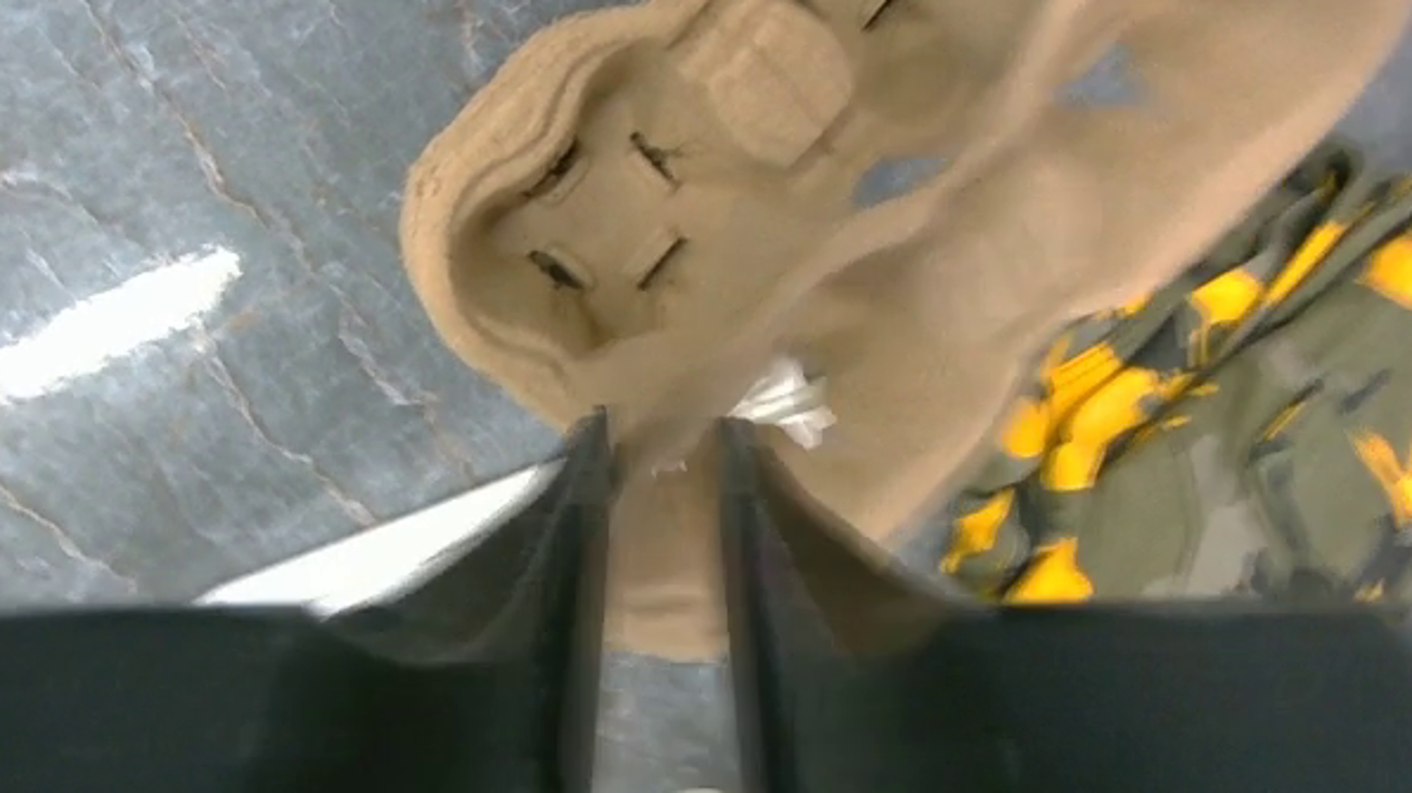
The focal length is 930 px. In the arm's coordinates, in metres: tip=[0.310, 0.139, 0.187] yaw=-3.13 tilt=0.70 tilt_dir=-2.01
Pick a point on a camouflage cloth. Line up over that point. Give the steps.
Camouflage cloth: pixel (1226, 434)
Going straight down, the gripper lands at: (526, 296)
Gap right in the image ≈ 0.315 m
Gap up in the image ≈ -0.096 m
Image right, in the arm's axes = (cos(yaw), sin(yaw)) = (cos(-3.13), sin(-3.13)) = (-1.000, -0.012)
Image up, in the arm's axes = (-sin(yaw), cos(yaw)) = (0.012, -1.000)
Move = gap right × image right + gap up × image up = 0.315 × (-1.000, -0.012) + (-0.096) × (0.012, -1.000) = (-0.316, 0.092) m
Goal = tip + move = (0.310, 0.139) + (-0.316, 0.092) = (-0.006, 0.231) m
Length of the move = √((-0.316)² + 0.092²) = 0.329 m
Lined up before the move (within 0.02 m)? 0.329 ≥ 0.02, so no
